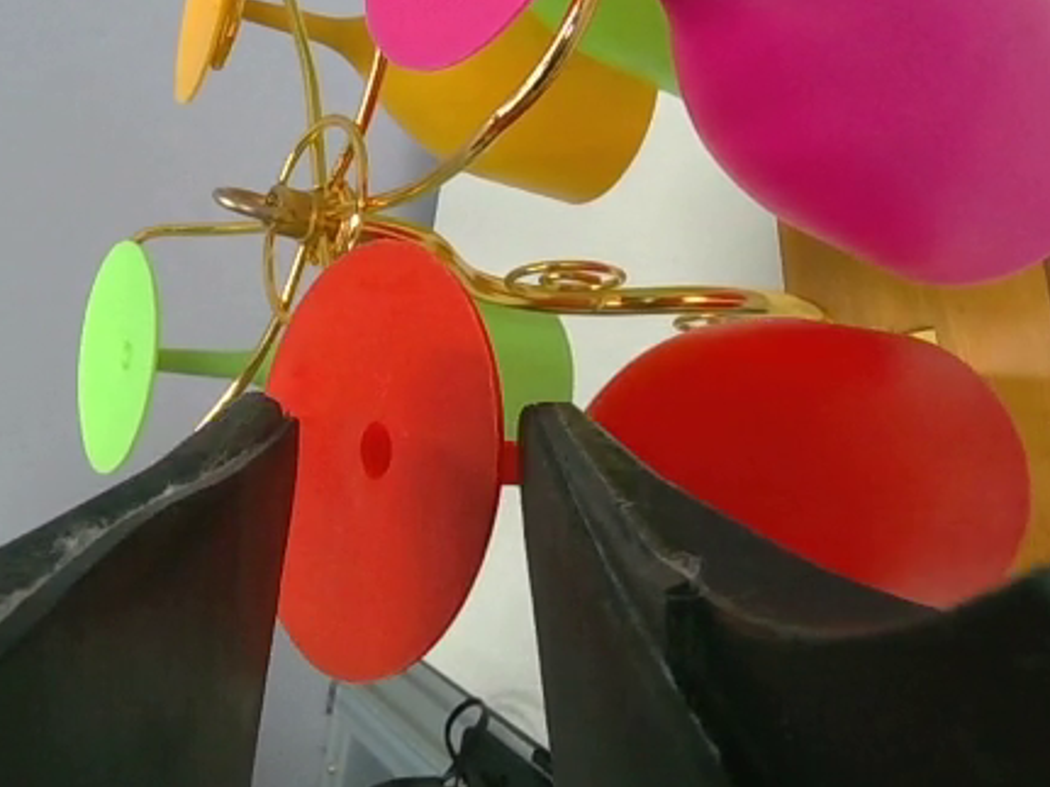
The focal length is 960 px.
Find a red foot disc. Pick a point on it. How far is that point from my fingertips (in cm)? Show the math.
Where the fingertips would meet: pixel (403, 417), depth ≈ 14.9 cm
Red foot disc: pixel (388, 488), depth ≈ 15.3 cm
Forward = object depth - fingertip depth = 15.3 - 14.9 = 0.4 cm
Right of the fingertips ≈ -0.3 cm
Down from the fingertips ≈ 1.2 cm
Distance = √(forward² + right² + down²) = √(0.4² + (-0.3)² + 1.2²) = 1.3 cm
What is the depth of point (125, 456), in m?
0.287
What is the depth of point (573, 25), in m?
0.151
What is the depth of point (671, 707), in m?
0.074
